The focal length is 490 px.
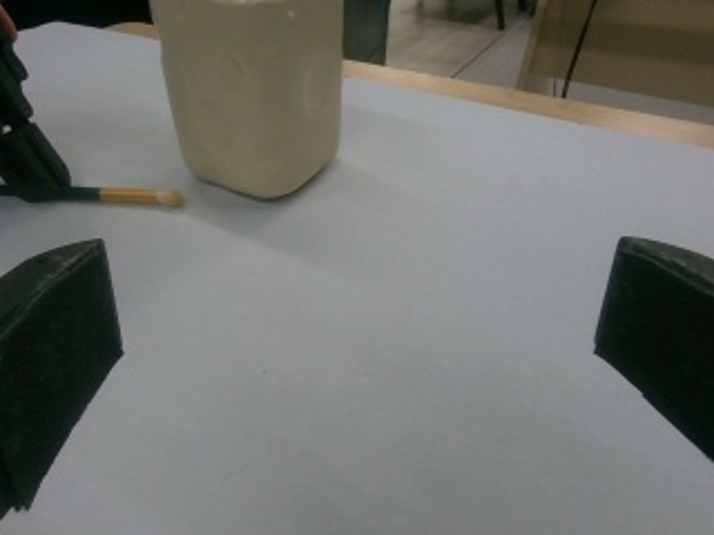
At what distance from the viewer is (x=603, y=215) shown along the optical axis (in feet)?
0.926

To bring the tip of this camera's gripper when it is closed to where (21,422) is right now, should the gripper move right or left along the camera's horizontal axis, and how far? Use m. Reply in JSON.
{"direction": "left", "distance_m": 0.045}

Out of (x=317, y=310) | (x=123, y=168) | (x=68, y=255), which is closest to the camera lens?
(x=68, y=255)

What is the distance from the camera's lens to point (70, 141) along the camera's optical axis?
33.7 cm

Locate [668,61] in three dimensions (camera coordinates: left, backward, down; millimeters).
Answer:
(-814, -1324, -542)

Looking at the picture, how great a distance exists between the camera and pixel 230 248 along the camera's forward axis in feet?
0.820

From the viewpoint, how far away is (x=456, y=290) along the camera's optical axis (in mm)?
231

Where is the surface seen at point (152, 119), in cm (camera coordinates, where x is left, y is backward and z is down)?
(16.0, -36.8, -11.6)

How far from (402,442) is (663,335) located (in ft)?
0.363

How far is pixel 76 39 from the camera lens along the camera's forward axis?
0.517 m

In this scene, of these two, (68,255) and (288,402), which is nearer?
(68,255)

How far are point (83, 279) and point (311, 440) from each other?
115 mm

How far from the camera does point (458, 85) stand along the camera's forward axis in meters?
0.490

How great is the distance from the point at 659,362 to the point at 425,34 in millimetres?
3240

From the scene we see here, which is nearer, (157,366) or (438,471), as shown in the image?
(438,471)

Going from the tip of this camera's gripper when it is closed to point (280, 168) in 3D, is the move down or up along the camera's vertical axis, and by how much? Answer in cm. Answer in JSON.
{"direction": "up", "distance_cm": 6.1}

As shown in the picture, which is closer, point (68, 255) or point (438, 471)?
point (68, 255)

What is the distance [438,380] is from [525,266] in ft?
0.285

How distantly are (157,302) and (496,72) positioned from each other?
2586 mm

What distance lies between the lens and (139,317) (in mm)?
212

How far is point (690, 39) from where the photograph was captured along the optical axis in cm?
128.0

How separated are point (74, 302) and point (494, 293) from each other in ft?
0.628

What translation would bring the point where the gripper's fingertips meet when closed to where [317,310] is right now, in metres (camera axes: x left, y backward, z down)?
(0.019, -0.106, 0.013)

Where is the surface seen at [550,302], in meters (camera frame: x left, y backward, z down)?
(-0.088, -0.228, 0.016)

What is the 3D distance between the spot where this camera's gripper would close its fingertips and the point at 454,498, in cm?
8.6

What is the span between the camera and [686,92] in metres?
1.349

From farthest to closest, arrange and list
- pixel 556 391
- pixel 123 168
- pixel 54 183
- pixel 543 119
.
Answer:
pixel 543 119 → pixel 123 168 → pixel 54 183 → pixel 556 391
